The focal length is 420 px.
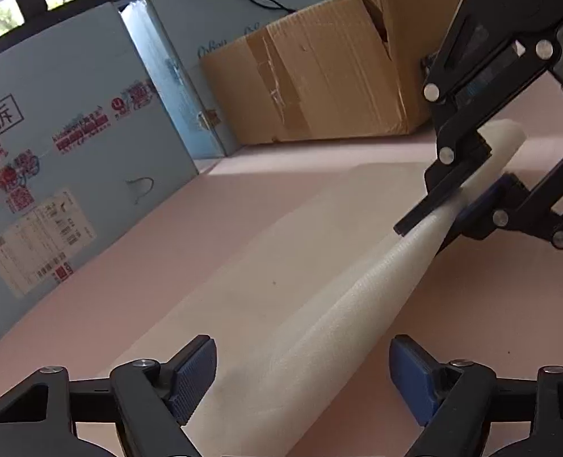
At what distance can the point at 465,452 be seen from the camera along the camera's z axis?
61mm

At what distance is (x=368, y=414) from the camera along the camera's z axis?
0.150 m

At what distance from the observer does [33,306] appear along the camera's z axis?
0.430 metres

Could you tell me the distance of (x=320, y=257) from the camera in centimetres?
22.6

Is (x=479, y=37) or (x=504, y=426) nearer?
(x=504, y=426)

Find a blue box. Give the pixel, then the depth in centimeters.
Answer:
[20, 201], 42.1 centimeters

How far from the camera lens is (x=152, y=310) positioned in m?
0.307

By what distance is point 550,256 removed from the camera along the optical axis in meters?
0.173

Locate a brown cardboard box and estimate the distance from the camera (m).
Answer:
(332, 71), 0.380 m

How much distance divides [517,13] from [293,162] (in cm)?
33.6

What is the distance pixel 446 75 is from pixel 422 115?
0.702ft

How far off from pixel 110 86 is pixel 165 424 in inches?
19.74

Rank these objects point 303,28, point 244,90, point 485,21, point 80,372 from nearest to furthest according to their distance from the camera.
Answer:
point 485,21 → point 80,372 → point 303,28 → point 244,90

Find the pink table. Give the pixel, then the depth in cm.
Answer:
(559, 303), 14.8 cm

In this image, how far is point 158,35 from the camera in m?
0.527

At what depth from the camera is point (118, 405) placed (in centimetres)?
8.3

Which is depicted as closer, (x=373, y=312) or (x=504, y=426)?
(x=504, y=426)

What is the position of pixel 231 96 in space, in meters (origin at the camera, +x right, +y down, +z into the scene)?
(-0.067, -0.174, 0.539)

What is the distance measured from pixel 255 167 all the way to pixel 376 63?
0.687 feet

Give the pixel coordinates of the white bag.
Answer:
(344, 303)

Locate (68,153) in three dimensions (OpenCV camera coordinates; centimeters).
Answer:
(-25.5, -9.1, 45.7)
